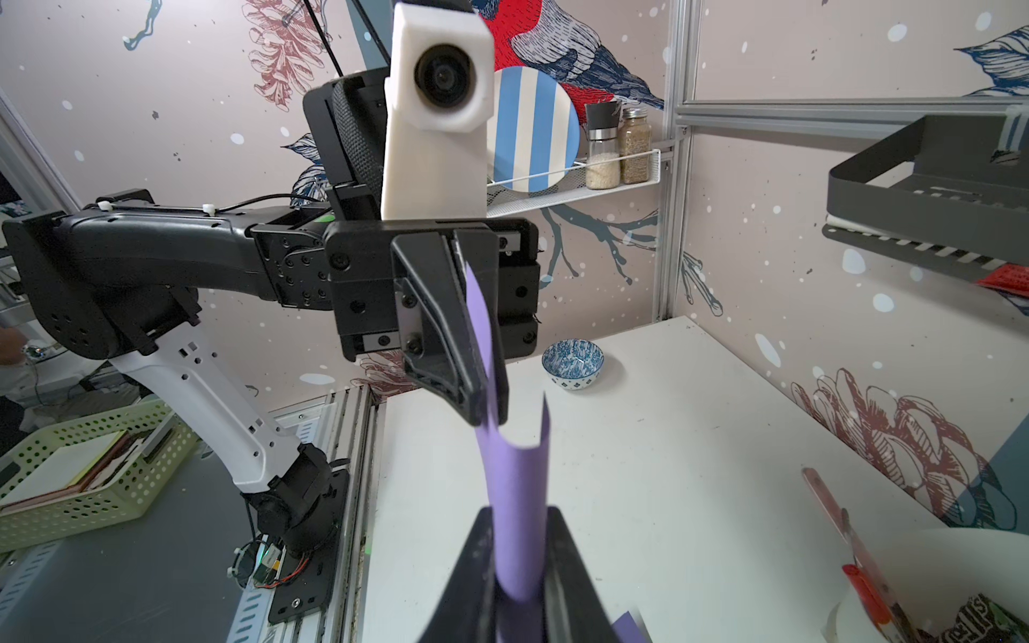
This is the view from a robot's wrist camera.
Operator: How wide should I open the fingers to get around the blue patterned bowl?
Options: 0.17 metres | 0.12 metres
Robot: 0.12 metres
